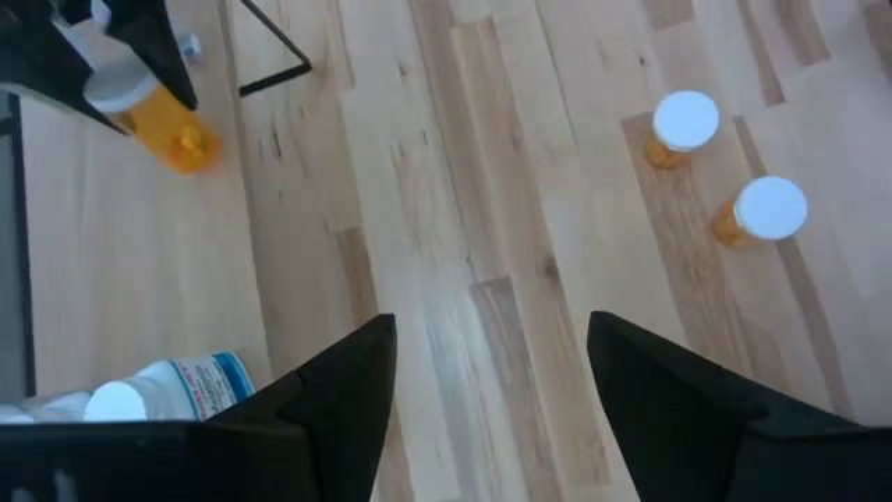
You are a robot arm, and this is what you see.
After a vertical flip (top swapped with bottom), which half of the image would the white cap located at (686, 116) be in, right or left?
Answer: Right.
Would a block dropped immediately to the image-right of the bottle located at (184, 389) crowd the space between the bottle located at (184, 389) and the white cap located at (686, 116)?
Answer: Yes.
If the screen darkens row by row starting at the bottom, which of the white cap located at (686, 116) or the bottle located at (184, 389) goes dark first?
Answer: The bottle.
